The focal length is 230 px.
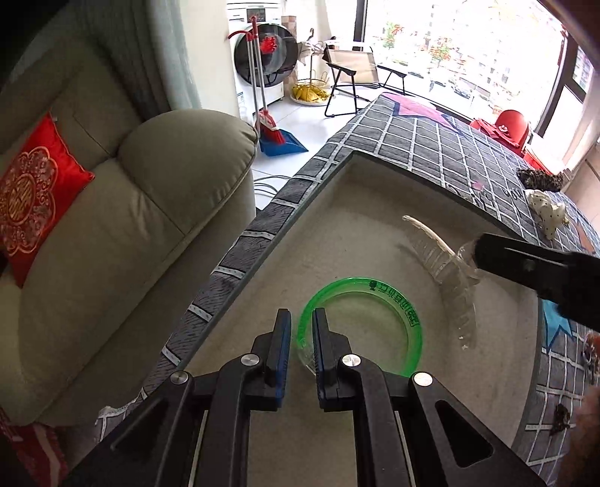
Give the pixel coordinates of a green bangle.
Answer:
(377, 292)

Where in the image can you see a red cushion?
(34, 191)

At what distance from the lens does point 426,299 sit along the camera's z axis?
0.483 ft

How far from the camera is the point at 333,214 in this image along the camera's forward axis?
0.185 m

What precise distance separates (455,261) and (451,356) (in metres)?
0.066

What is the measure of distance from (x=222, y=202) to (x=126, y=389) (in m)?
0.429

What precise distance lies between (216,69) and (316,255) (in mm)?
953

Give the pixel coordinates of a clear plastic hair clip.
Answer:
(446,274)

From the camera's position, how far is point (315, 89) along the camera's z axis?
1.541 m

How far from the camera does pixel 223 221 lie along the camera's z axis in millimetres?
426

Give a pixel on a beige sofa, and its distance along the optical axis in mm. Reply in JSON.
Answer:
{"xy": [113, 225], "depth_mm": 295}

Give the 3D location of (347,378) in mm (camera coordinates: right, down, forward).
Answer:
(16, 44, 74)

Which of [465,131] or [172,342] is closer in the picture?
[172,342]

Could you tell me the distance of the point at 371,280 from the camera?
0.139 m

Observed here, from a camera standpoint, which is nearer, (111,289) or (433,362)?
(433,362)

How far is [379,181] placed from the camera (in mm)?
189

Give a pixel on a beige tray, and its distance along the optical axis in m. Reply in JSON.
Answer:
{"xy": [349, 232], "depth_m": 0.177}

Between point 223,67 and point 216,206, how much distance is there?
0.772 metres

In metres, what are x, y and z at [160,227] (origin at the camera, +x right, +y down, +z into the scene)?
(-0.230, -0.047, 0.323)

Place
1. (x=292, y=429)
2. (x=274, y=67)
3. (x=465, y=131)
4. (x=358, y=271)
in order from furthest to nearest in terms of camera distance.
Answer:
(x=274, y=67)
(x=465, y=131)
(x=358, y=271)
(x=292, y=429)

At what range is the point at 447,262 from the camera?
0.134 metres

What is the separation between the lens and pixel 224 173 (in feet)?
1.193
